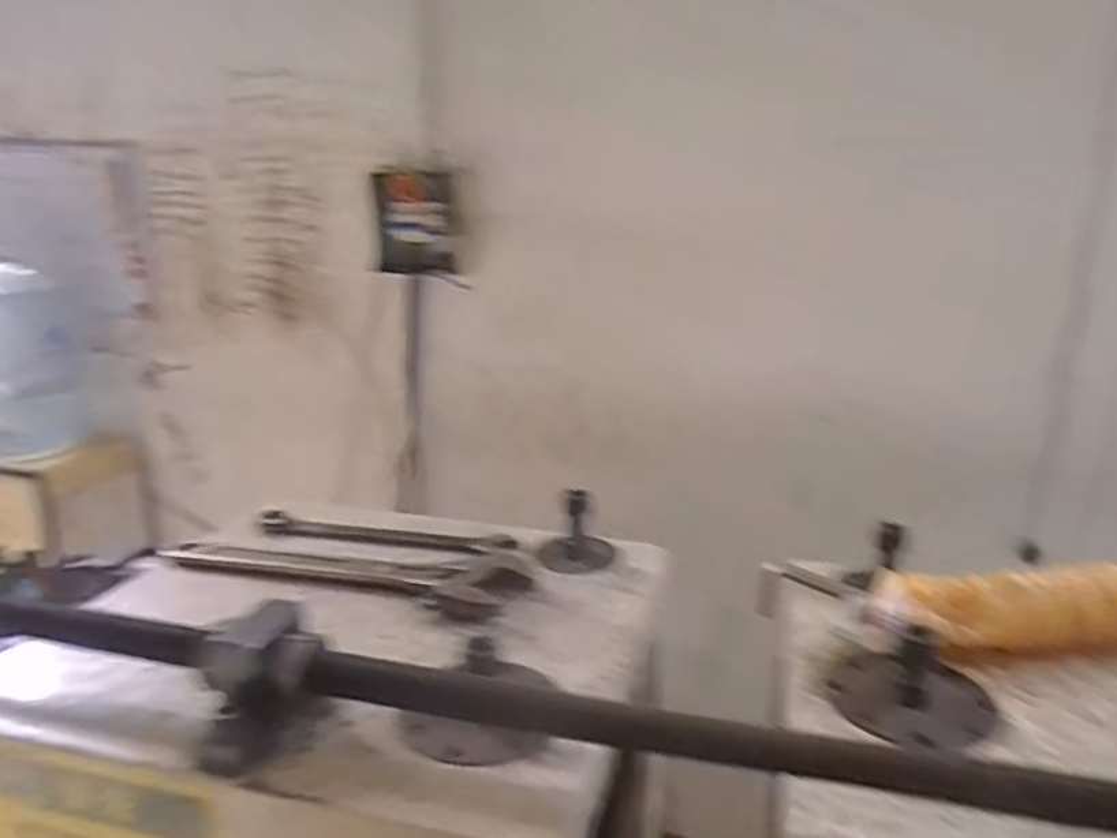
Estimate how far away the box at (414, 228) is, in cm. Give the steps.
Endpoints: (411, 168), (411, 275)
Real size ≈ 22.0 cm
Apparent size = 275 - 168 = 107 px
Focal length ≈ 820 px
Depth = focal length · real size / apparent size = 820 · 22.0 / 107 = 168.6 cm
